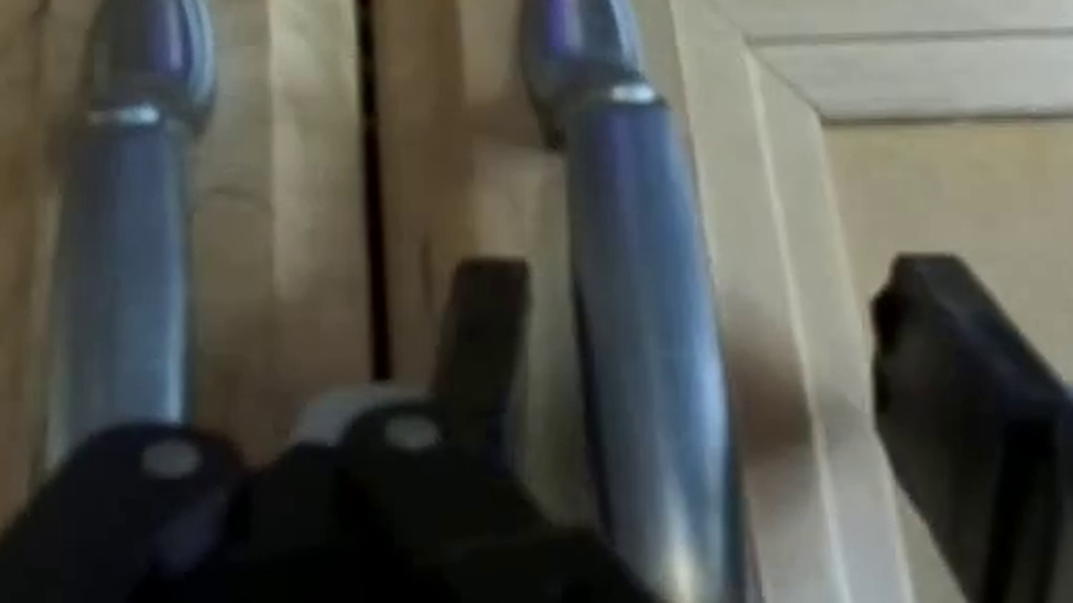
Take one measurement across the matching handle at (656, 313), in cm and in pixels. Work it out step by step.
Actual span: about 1.3 cm
Endpoints: (580, 327), (711, 304)
Span in pixels = sqrt((711 - 580)^2 + (327 - 304)^2) = 133 px
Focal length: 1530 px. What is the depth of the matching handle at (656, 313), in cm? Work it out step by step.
Depth = focal length * actual span / span in pixels = 1530 * 1.3 / 133 = 15.0 cm
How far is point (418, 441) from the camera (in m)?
0.124
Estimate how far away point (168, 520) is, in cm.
11.0
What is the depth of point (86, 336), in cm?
14.7
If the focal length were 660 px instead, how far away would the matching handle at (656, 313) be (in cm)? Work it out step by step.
Depth = focal length * actual span / span in pixels = 660 * 1.3 / 133 = 6.5 cm
